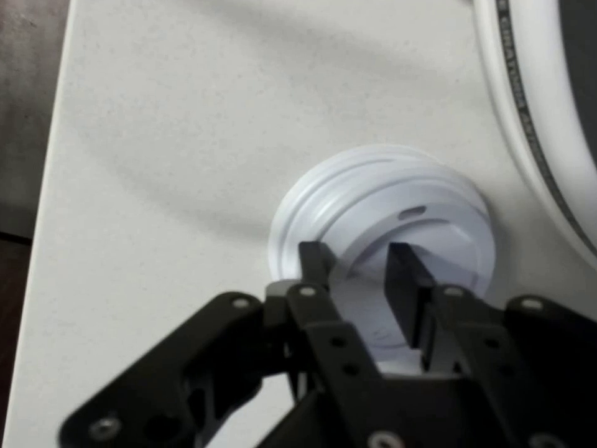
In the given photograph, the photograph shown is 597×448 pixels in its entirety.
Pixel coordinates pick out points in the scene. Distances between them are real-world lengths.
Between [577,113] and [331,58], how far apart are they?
85mm

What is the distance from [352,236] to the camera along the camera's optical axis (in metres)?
0.163

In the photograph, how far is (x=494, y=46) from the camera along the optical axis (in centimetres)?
15.8

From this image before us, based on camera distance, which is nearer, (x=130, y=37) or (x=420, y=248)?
(x=130, y=37)

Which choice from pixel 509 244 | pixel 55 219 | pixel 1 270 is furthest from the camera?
pixel 1 270

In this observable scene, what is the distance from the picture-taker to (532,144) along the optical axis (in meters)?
0.169

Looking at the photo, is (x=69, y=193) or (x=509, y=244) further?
(x=509, y=244)

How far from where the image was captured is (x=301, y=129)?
173 mm

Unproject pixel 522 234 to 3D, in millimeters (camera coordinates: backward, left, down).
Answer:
(-205, -97, 5)

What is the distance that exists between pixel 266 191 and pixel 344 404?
113mm

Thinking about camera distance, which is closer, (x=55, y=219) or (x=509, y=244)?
(x=55, y=219)

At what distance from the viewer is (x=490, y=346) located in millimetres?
99

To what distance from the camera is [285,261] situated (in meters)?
0.178

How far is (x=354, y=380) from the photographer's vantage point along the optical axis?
0.086 m

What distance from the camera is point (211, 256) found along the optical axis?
7.41 inches

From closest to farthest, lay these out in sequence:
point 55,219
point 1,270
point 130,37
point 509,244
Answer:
point 130,37 → point 55,219 → point 509,244 → point 1,270

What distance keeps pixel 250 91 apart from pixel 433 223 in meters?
0.082

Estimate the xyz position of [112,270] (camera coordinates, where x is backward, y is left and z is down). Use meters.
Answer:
(-0.185, 0.077, 0.020)

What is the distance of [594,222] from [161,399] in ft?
0.561

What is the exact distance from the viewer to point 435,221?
17.0 cm

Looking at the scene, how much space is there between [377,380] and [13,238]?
1155 millimetres

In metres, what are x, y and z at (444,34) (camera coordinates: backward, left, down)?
(-0.166, -0.052, -0.067)

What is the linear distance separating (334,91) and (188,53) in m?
0.054
